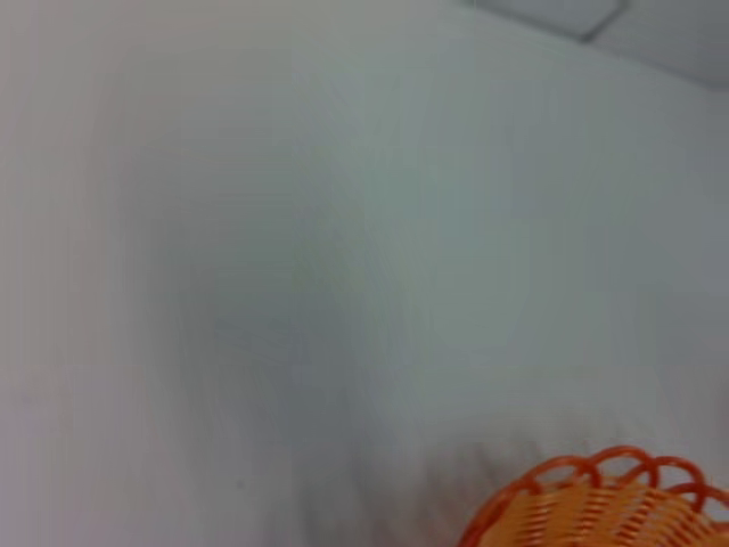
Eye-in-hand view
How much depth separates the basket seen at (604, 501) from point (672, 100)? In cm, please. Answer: 30.3 cm
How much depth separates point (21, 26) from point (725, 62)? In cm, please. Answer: 34.1 cm
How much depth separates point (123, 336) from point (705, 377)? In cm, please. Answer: 17.1 cm
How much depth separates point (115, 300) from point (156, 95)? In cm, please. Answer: 4.7 cm
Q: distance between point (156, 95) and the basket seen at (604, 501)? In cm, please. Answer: 22.0 cm
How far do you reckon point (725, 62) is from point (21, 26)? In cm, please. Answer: 55.1 cm
